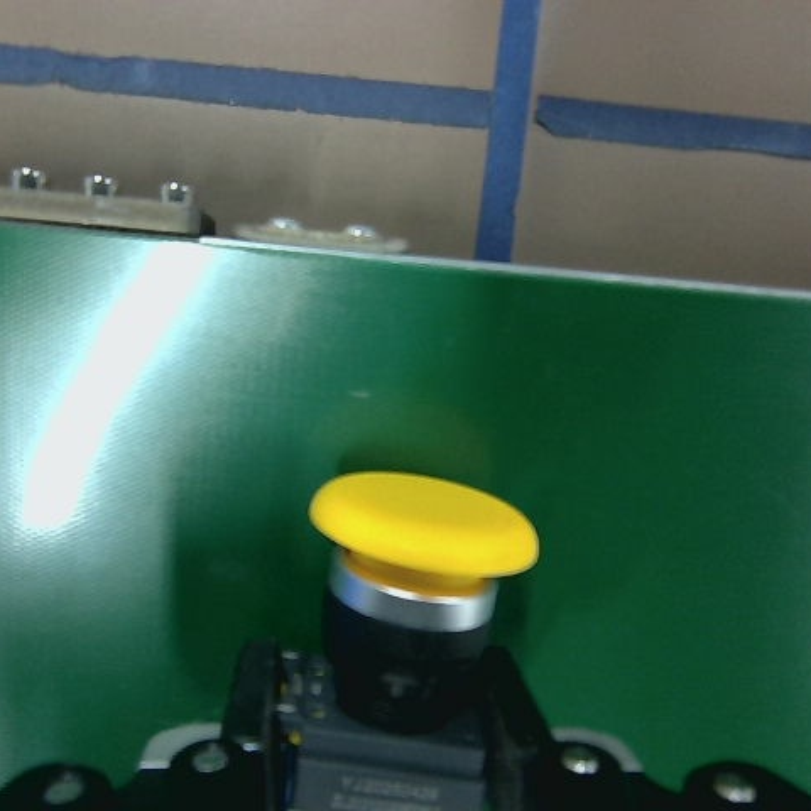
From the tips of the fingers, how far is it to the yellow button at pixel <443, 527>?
about 4.4 centimetres
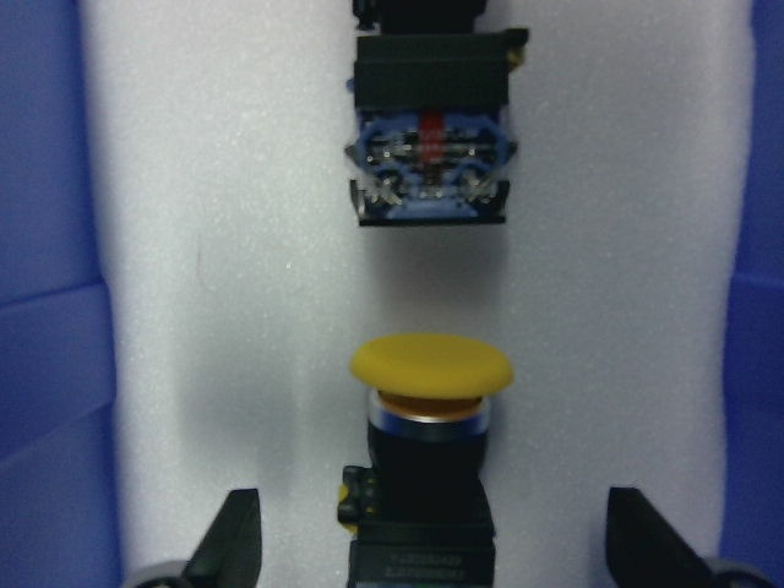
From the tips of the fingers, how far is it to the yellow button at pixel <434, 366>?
about 4.5 centimetres
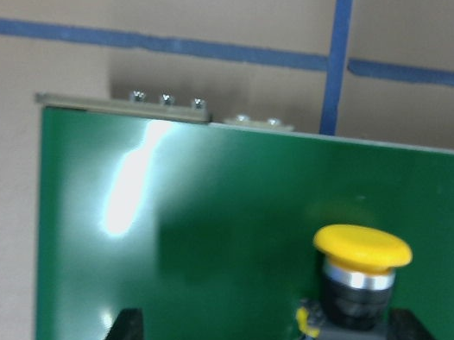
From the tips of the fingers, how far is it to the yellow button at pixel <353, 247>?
about 5.0 centimetres
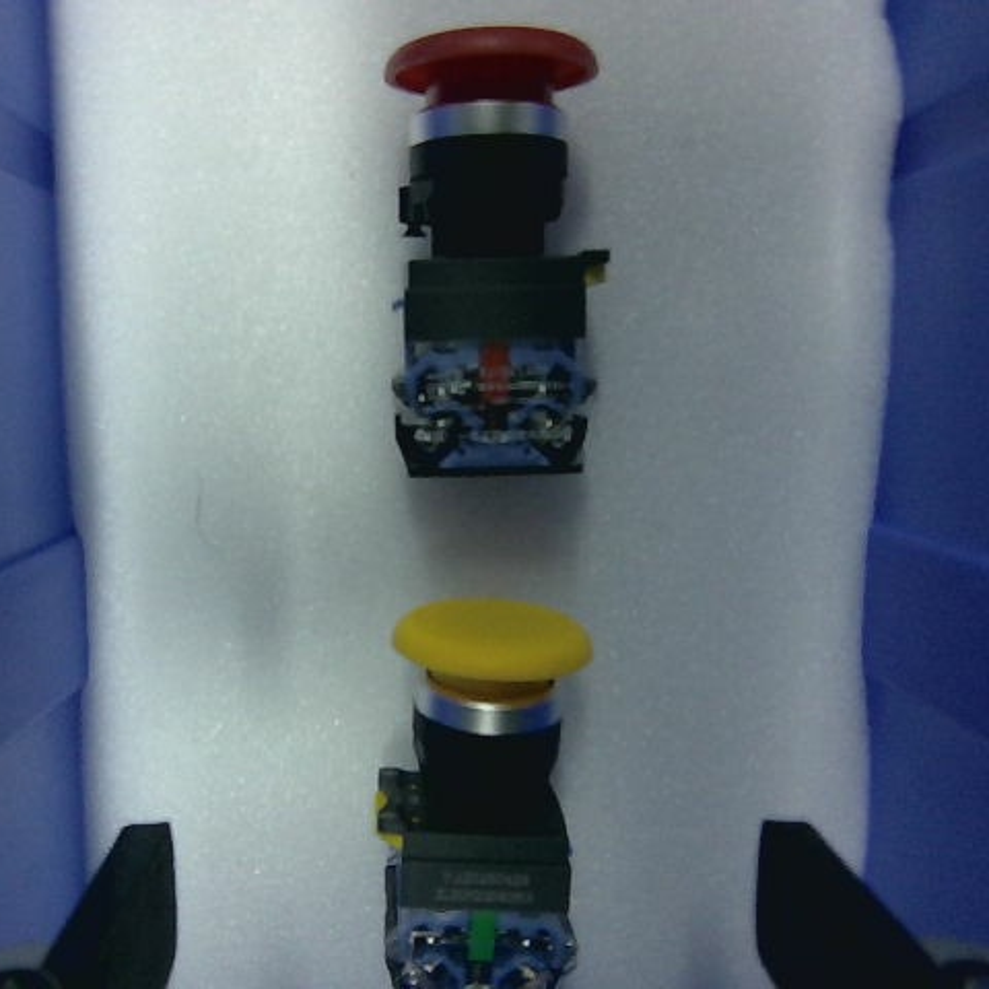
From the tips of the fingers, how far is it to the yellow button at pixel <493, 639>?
about 4.2 centimetres
